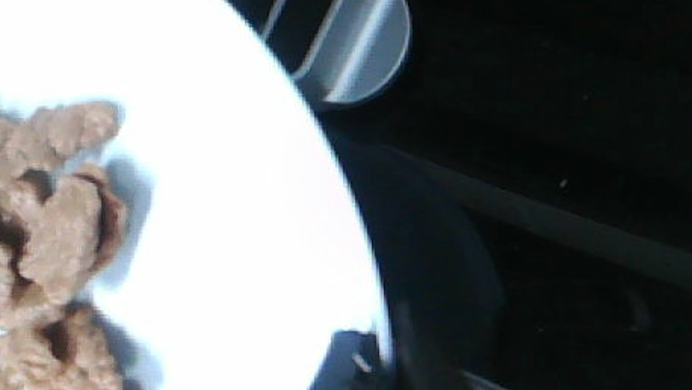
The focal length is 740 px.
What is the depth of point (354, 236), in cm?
11.9
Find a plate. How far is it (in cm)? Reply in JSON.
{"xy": [49, 5], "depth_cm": 14.3}
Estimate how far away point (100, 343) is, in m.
0.148
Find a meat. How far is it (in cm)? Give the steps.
Location: (49, 138)
Edges: (39, 111), (58, 167)
Size in pixels = √((58 - 39)² + (167 - 111)²) = 59 px
Physical size ≈ 1.2 cm
Depth = focal length × physical size / size in pixels = 740 × 1.2 / 59 = 15.1 cm
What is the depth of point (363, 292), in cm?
11.7
